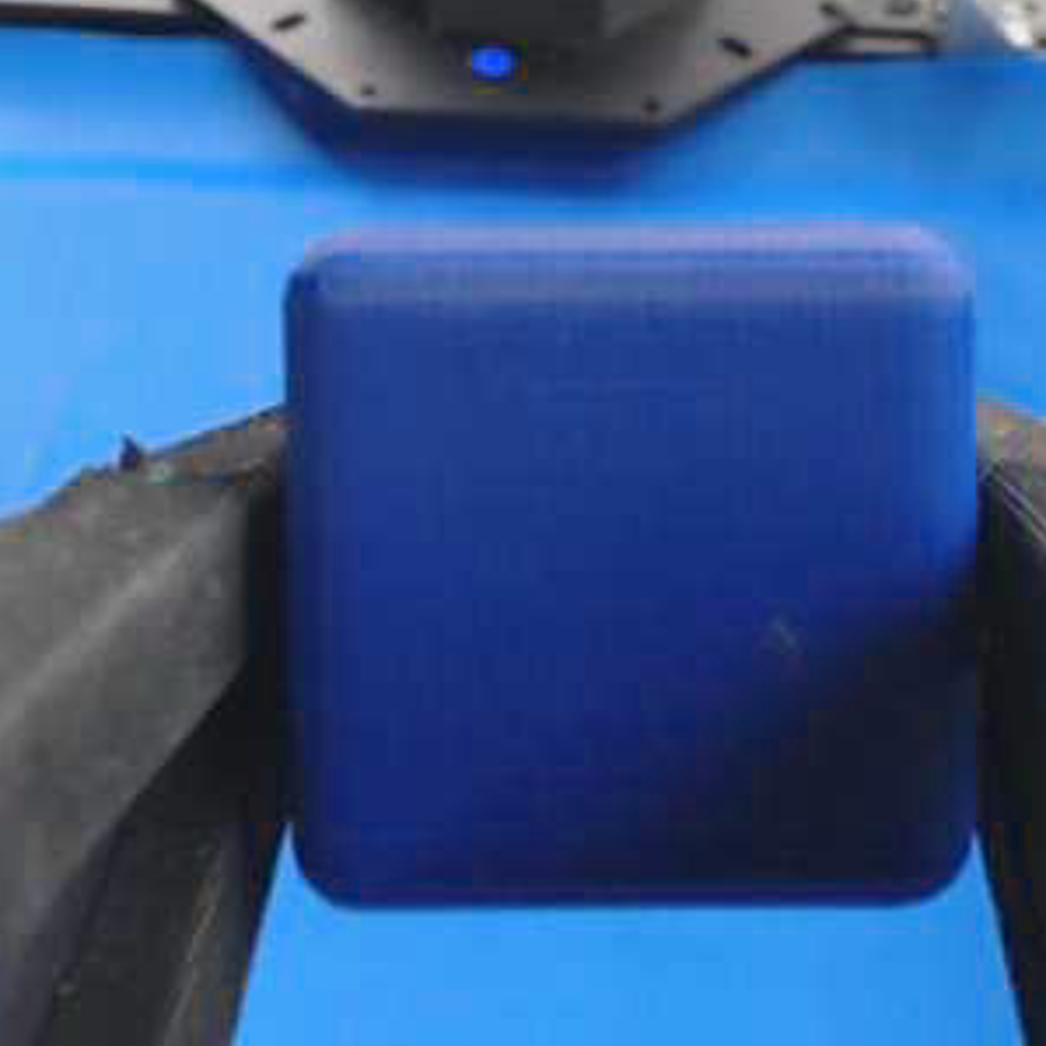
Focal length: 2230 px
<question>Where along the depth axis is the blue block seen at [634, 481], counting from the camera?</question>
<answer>135 mm</answer>
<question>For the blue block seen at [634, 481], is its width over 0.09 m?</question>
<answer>no</answer>
